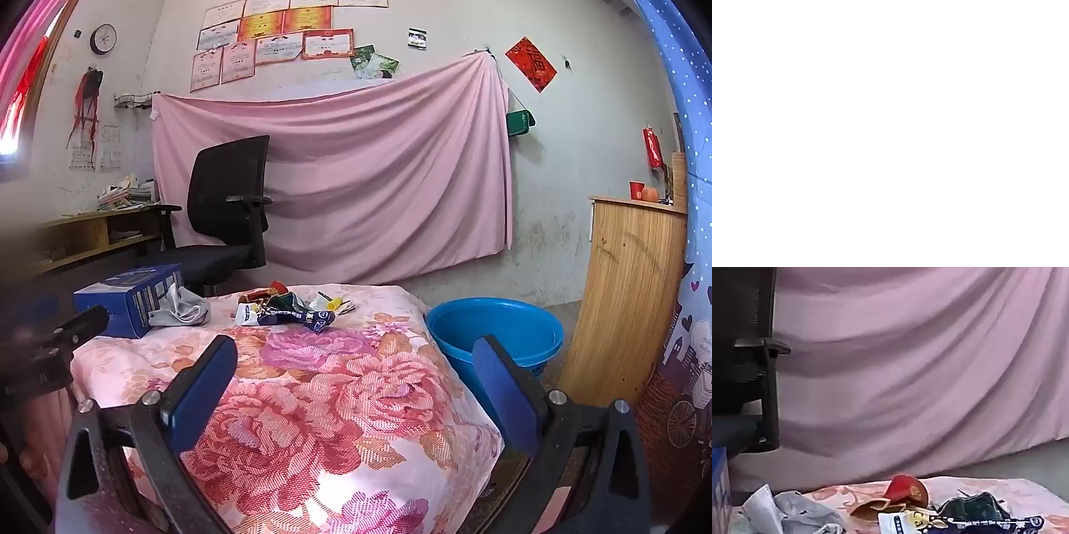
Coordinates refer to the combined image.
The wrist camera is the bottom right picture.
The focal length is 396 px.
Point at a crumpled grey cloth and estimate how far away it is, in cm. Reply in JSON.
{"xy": [789, 530], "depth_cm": 32.2}
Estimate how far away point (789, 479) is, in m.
1.278
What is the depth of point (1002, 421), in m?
1.281
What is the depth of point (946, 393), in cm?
126.2
